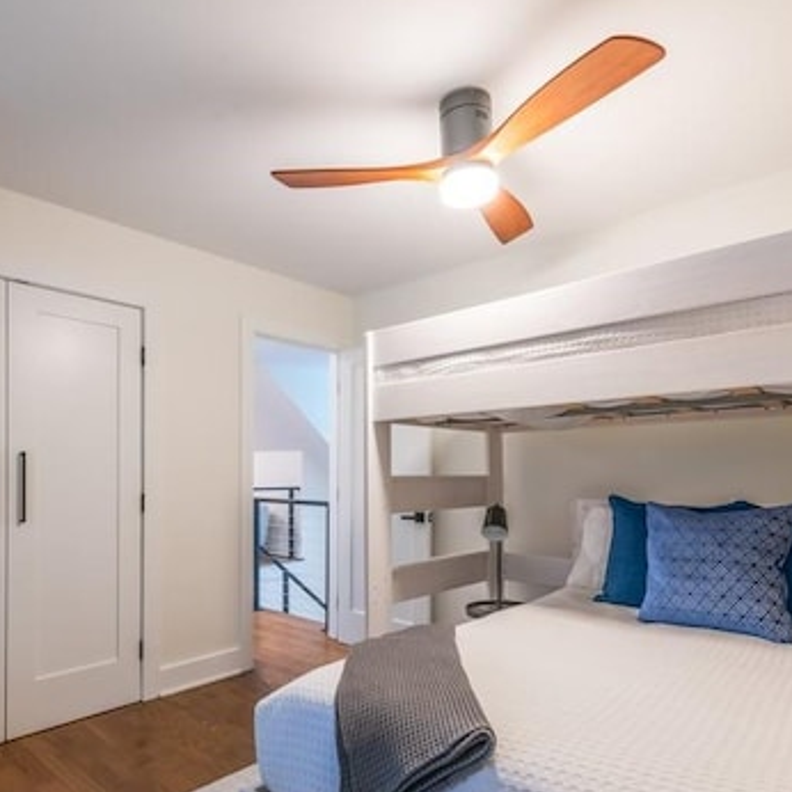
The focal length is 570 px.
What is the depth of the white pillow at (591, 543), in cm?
232.2
